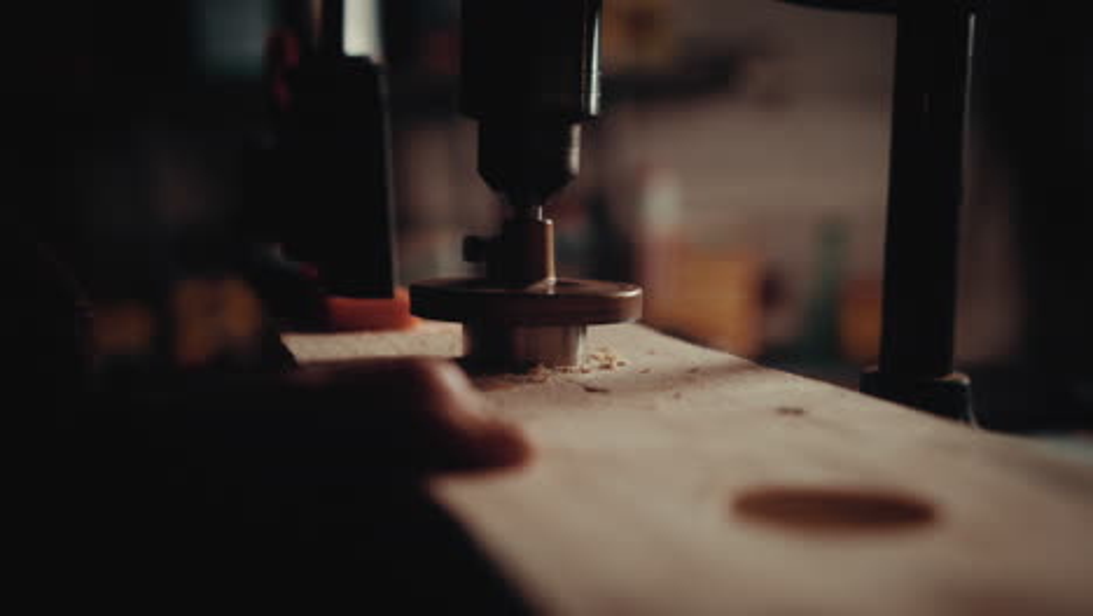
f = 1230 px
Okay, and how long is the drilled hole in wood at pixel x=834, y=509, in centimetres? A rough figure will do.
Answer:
Roughly 5 centimetres.
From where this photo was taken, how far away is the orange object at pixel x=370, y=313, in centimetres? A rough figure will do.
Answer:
54 centimetres.
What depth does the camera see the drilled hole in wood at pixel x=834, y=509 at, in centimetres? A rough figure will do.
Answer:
It's roughly 31 centimetres from the lens.
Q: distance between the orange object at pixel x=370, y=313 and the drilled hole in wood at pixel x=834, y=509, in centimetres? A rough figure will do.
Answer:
28 centimetres
